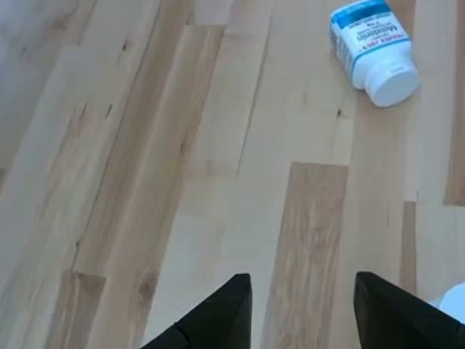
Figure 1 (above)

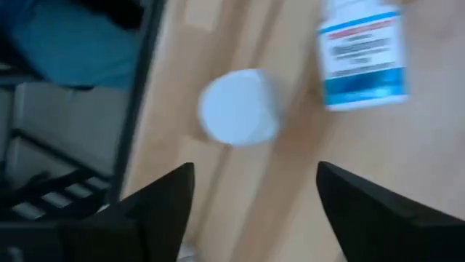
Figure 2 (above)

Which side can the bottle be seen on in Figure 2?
right
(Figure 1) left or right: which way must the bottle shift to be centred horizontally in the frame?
left
